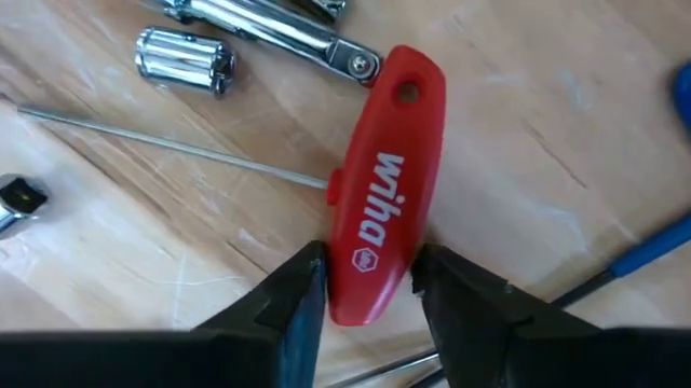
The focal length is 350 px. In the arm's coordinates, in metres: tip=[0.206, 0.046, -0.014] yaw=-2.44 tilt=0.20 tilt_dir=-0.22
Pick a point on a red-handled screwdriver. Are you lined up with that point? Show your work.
Red-handled screwdriver: at (380, 188)
Spot straight below the gripper: (377, 250)
Offset right in the picture ≈ 0.000 m
Offset up in the picture ≈ 0.023 m
Picture right, in the arm's axes = (cos(yaw), sin(yaw)) = (cos(-2.44), sin(-2.44)) = (-0.764, -0.645)
Picture up, in the arm's axes = (-sin(yaw), cos(yaw)) = (0.645, -0.764)
Move = offset right × picture right + offset up × picture up = 0.000 × (-0.764, -0.645) + 0.023 × (0.645, -0.764) = (0.015, -0.018) m
Goal = tip + move = (0.206, 0.046) + (0.015, -0.018) = (0.221, 0.028) m
Length of the move = √(0.015² + (-0.018)²) = 0.023 m
Lined up (within 0.02 m)? 0.023 ≥ 0.02, so no
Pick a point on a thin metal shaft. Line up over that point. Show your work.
Thin metal shaft: at (202, 152)
Spot straight below the gripper: (377, 250)
Offset right in the picture ≈ -0.052 m
Offset up in the picture ≈ 0.031 m
Picture right, in the arm's axes = (cos(yaw), sin(yaw)) = (cos(-2.44), sin(-2.44)) = (-0.764, -0.645)
Picture up, in the arm's axes = (-sin(yaw), cos(yaw)) = (0.645, -0.764)
Move = offset right × picture right + offset up × picture up = -0.052 × (-0.764, -0.645) + 0.031 × (0.645, -0.764) = (0.060, 0.010) m
Goal = tip + move = (0.206, 0.046) + (0.060, 0.010) = (0.266, 0.056) m
Length of the move = √(0.060² + 0.010²) = 0.061 m
Lined up before moving (within 0.02 m)? 0.061 ≥ 0.02, so no
